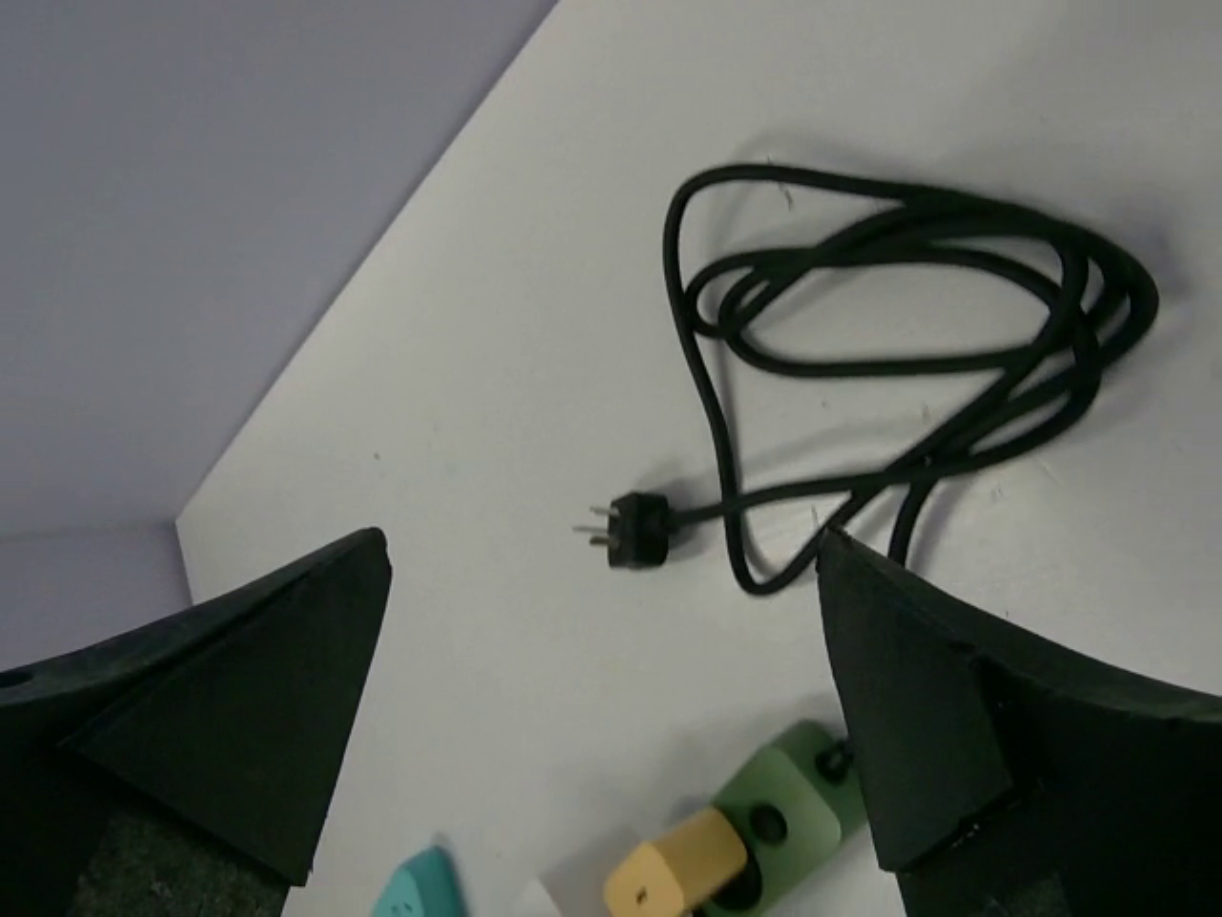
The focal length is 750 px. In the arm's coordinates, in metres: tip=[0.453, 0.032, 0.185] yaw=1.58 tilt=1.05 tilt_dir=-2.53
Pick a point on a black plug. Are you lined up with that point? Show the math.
Black plug: at (640, 530)
Spot straight below the gripper: (926, 485)
Error right in the picture ≈ -0.125 m
Error up in the picture ≈ -0.030 m
Picture right, in the arm's axes = (cos(yaw), sin(yaw)) = (cos(1.58), sin(1.58)) = (-0.009, 1.000)
Picture up, in the arm's axes = (-sin(yaw), cos(yaw)) = (-1.000, -0.009)
Move = error right × picture right + error up × picture up = -0.125 × (-0.009, 1.000) + (-0.030) × (-1.000, -0.009) = (0.031, -0.125) m
Target = tip + move = (0.453, 0.032) + (0.031, -0.125) = (0.484, -0.093) m
Length of the move = √(0.031² + (-0.125)²) = 0.129 m
Lined up (within 0.02 m)? 0.129 ≥ 0.02, so no
